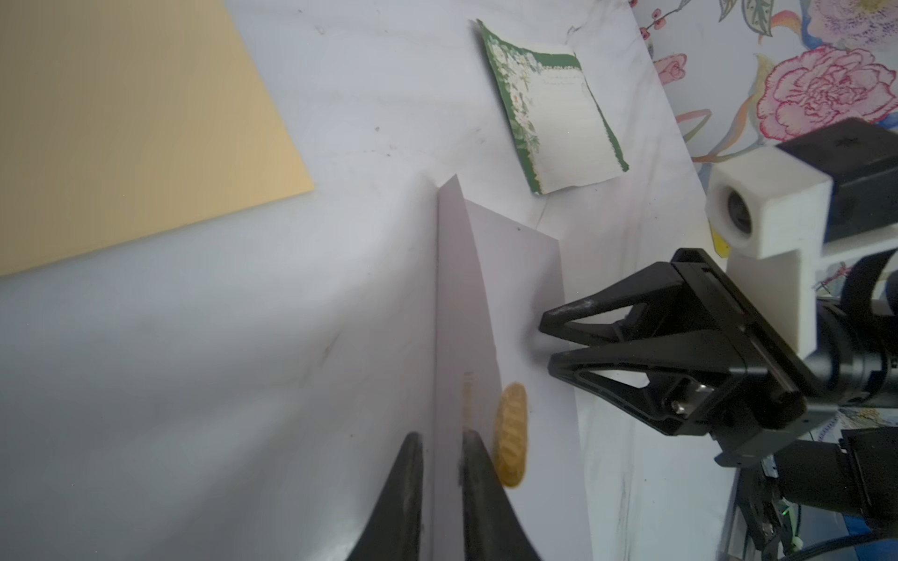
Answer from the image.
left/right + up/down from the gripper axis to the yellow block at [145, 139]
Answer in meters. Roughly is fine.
0.10 m left, 0.08 m up
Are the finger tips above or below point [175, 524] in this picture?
above
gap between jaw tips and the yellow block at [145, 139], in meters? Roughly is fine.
about 0.14 m
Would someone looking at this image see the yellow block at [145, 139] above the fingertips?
yes
